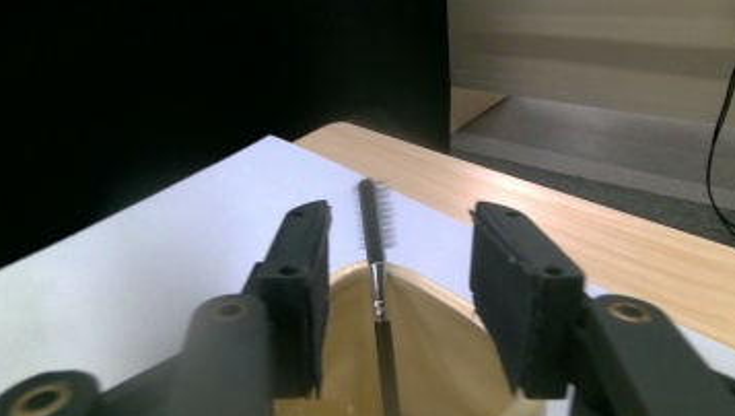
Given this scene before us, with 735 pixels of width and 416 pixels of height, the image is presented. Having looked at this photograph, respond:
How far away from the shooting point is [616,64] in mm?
1209

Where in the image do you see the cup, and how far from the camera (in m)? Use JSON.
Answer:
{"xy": [431, 307], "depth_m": 0.150}

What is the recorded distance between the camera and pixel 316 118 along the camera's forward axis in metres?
1.314

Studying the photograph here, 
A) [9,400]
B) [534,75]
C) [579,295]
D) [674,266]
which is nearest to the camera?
[9,400]

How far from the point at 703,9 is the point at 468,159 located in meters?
0.806

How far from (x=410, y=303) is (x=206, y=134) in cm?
115.4

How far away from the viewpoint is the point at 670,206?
1246 millimetres

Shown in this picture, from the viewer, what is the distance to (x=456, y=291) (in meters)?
0.293

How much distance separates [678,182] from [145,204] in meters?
1.425

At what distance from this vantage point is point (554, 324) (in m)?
0.073

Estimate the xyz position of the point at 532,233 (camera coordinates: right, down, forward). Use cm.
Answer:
(3.2, 0.5, 8.7)

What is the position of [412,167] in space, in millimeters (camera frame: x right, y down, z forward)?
(47, -42, 468)

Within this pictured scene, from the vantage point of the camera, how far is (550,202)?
37.7cm

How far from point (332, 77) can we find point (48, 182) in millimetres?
749

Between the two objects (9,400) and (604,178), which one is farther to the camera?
(604,178)

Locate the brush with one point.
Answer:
[375, 272]

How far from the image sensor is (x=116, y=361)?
0.980 ft

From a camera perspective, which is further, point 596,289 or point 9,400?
point 596,289

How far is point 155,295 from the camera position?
0.350 metres
